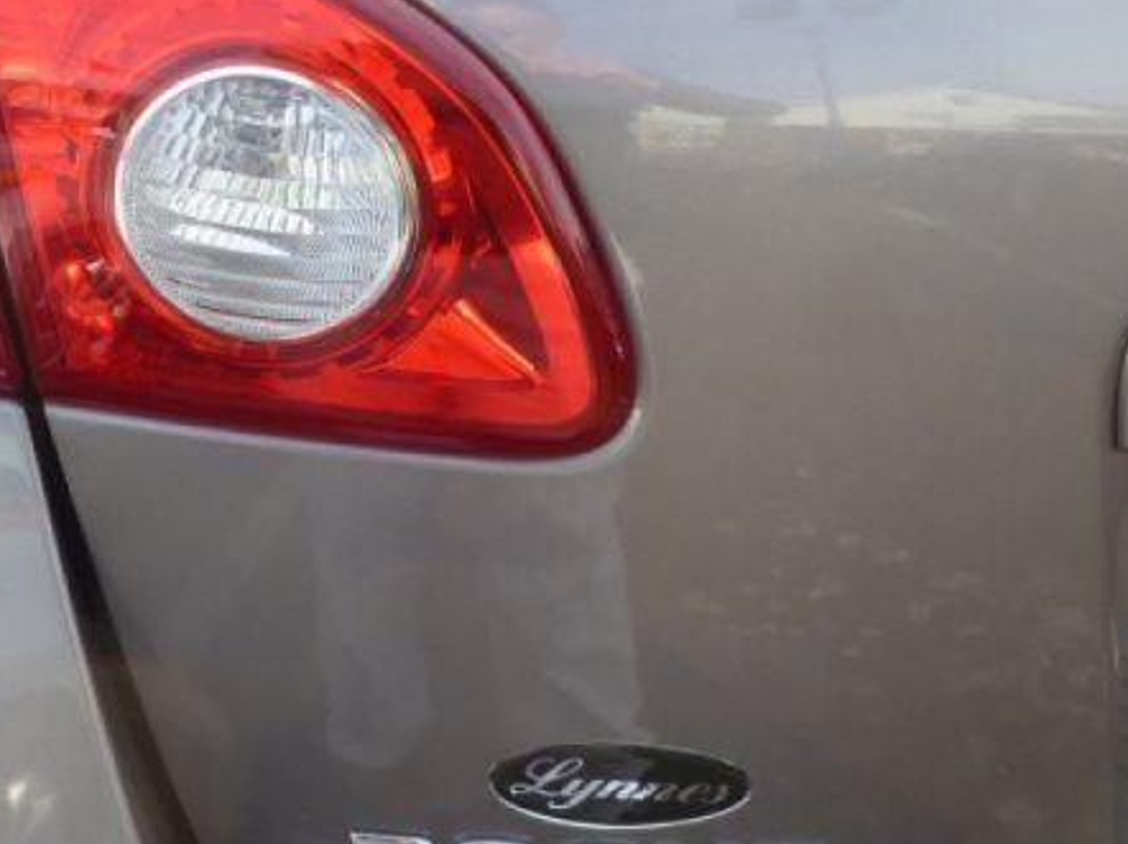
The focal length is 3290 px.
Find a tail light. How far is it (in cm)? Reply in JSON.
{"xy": [70, 36], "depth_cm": 117.1}
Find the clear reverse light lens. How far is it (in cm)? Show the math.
Location: (264, 202)
Edges: (121, 151), (407, 253)
Apparent span = sqrt((407 - 121)^2 + (253 - 151)^2) = 304 px
Actual span: about 10.8 cm
Distance = focal length * actual span / apparent span = 3290 * 10.8 / 304 = 116.9 cm
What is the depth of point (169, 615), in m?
1.205
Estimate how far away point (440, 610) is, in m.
1.193
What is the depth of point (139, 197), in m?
1.172
